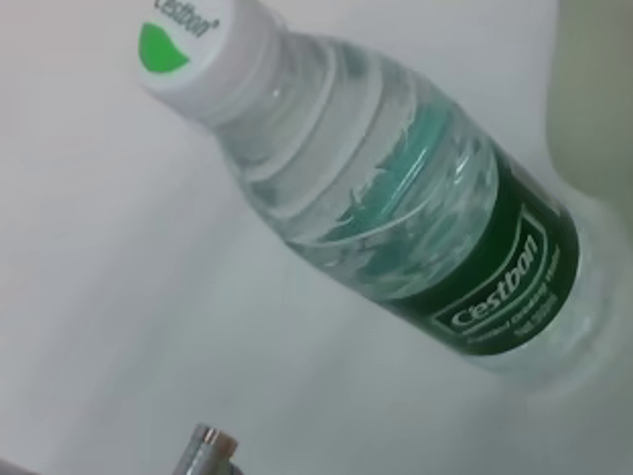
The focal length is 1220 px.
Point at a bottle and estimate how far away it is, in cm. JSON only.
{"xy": [390, 212], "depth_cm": 31.6}
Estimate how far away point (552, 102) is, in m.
0.37
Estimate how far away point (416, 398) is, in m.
0.43
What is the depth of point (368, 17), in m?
0.50
